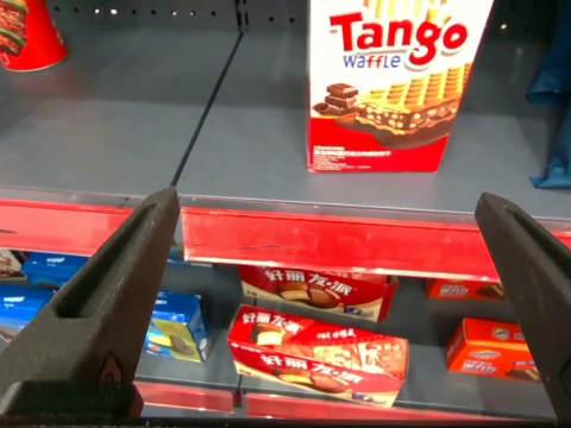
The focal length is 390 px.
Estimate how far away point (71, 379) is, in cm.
6.3
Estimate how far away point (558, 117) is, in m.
0.353
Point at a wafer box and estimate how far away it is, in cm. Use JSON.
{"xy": [394, 83], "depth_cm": 24.8}
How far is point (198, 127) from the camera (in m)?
0.350
